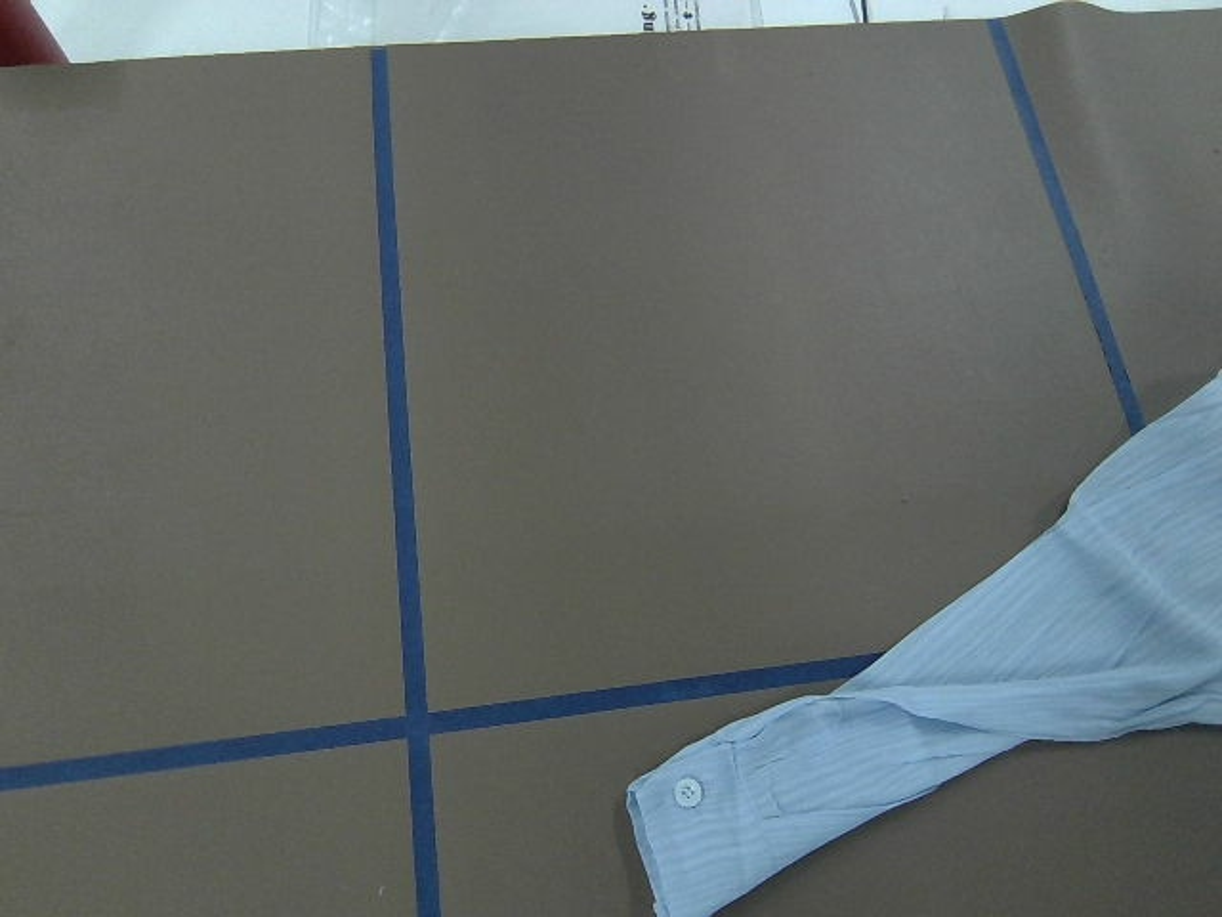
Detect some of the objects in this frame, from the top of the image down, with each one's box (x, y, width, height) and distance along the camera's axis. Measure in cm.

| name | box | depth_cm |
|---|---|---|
| red object | [0, 0, 69, 67] | 55.5 |
| light blue striped shirt | [628, 378, 594, 539] | 44.8 |

